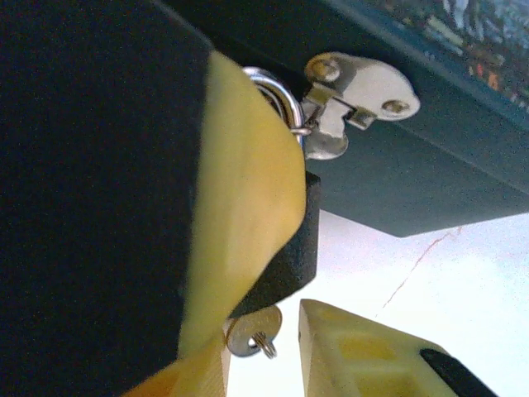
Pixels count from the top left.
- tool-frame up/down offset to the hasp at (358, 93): Up: 6.1 centimetres.
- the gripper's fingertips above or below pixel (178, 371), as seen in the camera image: Above.
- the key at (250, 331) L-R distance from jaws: Left: 0.4 centimetres.
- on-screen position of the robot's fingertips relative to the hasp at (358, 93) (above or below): Below.
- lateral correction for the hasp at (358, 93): Right.
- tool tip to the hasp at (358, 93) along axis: 0.7 centimetres.
